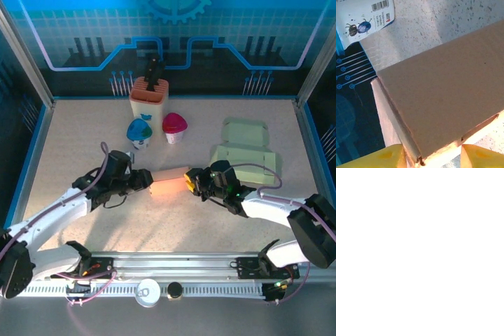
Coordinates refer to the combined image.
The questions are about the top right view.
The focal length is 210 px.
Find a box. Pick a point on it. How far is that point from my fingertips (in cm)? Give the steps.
Where the fingertips would meet: at (434, 155), depth ≈ 9.3 cm
Box: at (473, 81), depth ≈ 9.0 cm
Forward = object depth - fingertip depth = 9.0 - 9.3 = -0.3 cm
Right of the fingertips ≈ 1.7 cm
Down from the fingertips ≈ -3.3 cm
Straight-line distance = √(forward² + right² + down²) = √((-0.3)² + 1.7² + (-3.3)²) = 3.7 cm
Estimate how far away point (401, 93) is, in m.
0.083
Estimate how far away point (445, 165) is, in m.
0.462
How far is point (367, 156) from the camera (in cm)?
7.8
